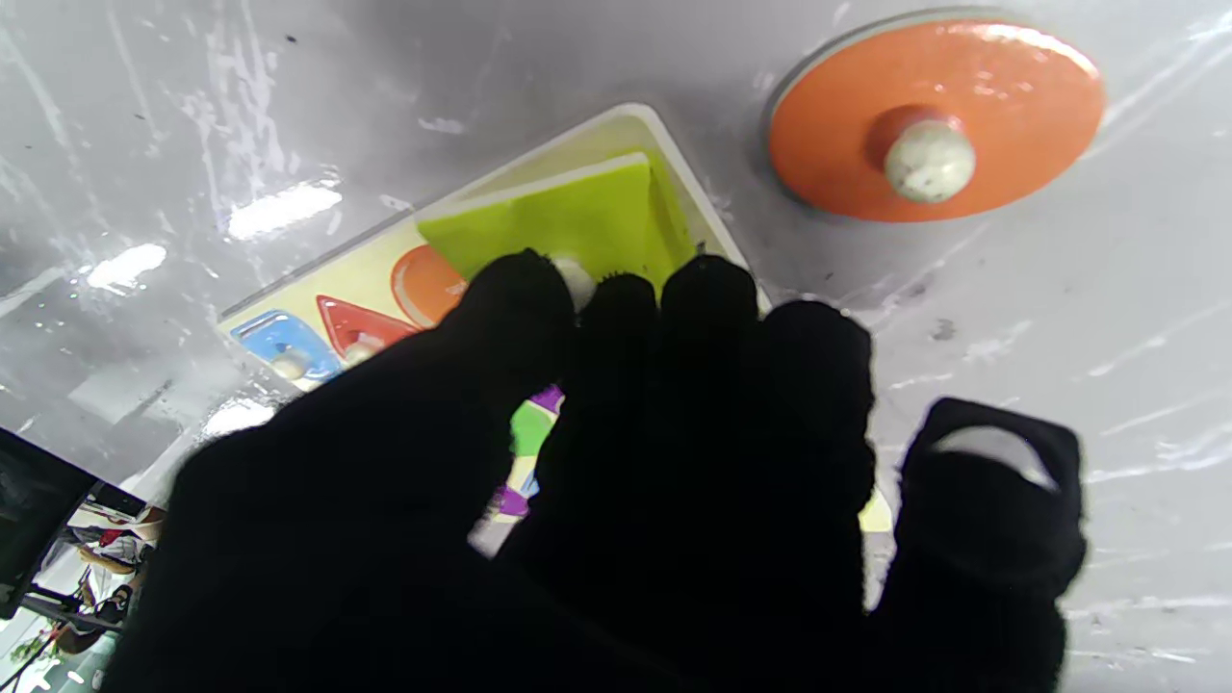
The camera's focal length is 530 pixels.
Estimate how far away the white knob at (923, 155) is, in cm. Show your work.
Real span ≈ 1.4 cm
Endpoints: (902, 134), (958, 191)
Span in pixels = sqrt((958 - 902)^2 + (191 - 134)^2) = 80 px
Distance = focal length * real span / span in pixels = 530 * 1.4 / 80 = 9.3 cm
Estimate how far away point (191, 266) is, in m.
0.196
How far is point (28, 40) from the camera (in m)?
0.136
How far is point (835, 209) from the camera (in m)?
0.108
